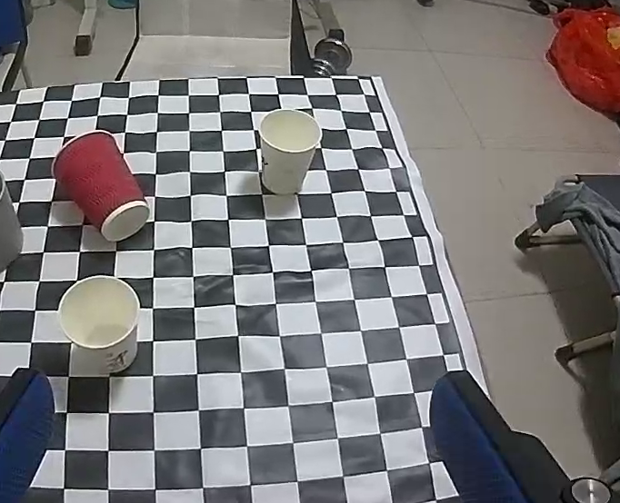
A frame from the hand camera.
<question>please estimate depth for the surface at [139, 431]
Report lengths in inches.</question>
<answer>20.3 in</answer>
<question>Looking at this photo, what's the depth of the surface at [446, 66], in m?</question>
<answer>2.249 m</answer>
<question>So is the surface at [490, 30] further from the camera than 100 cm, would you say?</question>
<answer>yes</answer>
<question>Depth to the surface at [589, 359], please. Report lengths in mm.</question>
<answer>1504 mm</answer>
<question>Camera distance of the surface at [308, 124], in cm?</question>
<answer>67.1 cm</answer>
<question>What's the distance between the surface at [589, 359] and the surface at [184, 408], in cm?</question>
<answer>137.2 cm</answer>
